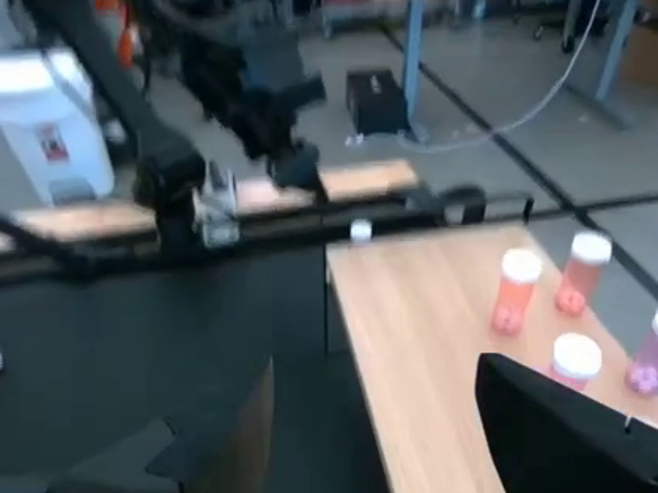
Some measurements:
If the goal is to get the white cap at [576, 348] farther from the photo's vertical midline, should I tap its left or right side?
left
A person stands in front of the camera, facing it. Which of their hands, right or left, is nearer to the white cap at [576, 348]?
left
